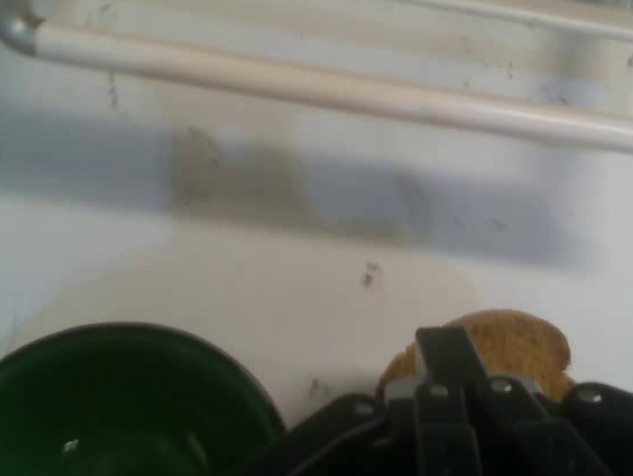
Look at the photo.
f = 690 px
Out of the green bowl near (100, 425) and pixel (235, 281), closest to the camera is the green bowl near (100, 425).
